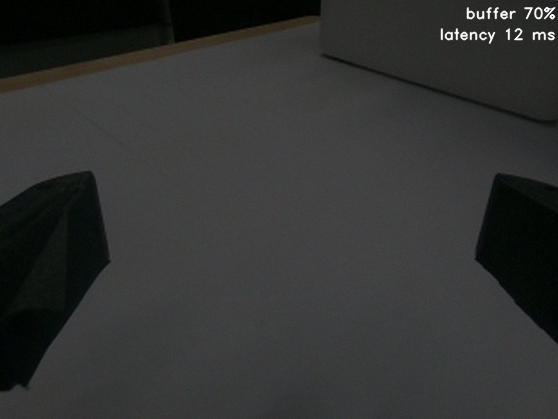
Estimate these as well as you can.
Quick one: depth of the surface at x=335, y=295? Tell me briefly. It's roughly 6.9 inches from the lens.
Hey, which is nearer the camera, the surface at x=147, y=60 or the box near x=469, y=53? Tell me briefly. The box near x=469, y=53, I think.
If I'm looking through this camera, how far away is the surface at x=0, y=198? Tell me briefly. Approximately 8.6 inches.
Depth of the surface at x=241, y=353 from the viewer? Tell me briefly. 5.9 inches or so.
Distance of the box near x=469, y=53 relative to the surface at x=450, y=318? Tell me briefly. It's about 10.6 inches.
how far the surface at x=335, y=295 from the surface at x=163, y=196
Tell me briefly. Estimated: 4.7 inches.
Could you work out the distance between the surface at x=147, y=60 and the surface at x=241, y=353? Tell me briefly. Close to 15.7 inches.
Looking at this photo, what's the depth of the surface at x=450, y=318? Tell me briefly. Maybe 6.6 inches.
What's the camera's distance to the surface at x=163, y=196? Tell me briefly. Estimated at 9.0 inches.
